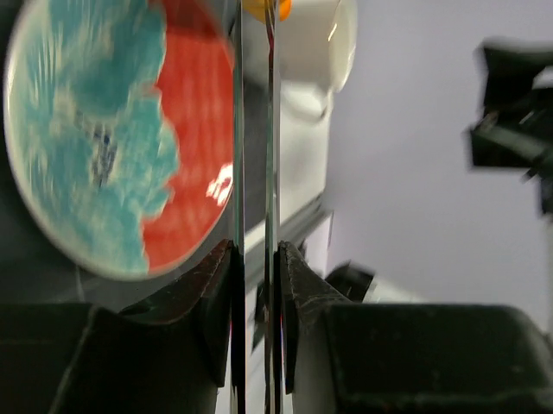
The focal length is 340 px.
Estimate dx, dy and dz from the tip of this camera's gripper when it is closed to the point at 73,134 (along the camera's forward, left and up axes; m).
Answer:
(0.049, 0.110, 0.062)

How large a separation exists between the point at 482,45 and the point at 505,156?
0.368 feet

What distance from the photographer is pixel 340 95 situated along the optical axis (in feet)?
2.400

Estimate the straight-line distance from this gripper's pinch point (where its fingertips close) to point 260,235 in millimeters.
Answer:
336

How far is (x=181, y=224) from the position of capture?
29.5cm

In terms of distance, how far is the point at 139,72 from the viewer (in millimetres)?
238

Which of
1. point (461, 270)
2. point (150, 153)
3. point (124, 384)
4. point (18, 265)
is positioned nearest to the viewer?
point (124, 384)

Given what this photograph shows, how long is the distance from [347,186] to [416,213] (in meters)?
0.164

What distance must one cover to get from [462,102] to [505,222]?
0.867ft

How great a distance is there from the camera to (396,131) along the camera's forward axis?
720 millimetres

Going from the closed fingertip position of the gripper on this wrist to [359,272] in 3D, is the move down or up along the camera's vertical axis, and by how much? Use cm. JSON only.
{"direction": "down", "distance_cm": 8.4}

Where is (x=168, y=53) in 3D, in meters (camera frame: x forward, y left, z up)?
(0.257, 0.078, 0.119)

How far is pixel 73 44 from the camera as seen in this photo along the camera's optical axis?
18.7 centimetres

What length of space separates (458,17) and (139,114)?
2.138 feet

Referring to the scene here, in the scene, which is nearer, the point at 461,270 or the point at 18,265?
the point at 18,265

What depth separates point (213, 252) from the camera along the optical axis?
5.01 inches

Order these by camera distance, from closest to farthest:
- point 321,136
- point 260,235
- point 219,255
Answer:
point 219,255, point 260,235, point 321,136

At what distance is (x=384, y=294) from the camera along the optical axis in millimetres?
522

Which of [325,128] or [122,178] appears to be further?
[325,128]

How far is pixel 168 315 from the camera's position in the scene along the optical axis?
70 mm

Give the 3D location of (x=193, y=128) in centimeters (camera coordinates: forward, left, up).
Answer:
(29.9, 6.8, 7.3)

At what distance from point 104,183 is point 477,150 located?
1.140 feet

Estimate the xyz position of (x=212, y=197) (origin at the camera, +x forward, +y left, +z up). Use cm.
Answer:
(33.0, 5.5, 1.2)

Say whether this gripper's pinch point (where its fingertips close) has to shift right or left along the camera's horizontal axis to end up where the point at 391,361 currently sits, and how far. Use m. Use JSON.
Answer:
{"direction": "right", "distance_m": 0.016}

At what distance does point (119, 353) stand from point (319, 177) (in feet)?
2.232

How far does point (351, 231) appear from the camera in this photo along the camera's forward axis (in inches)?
32.69
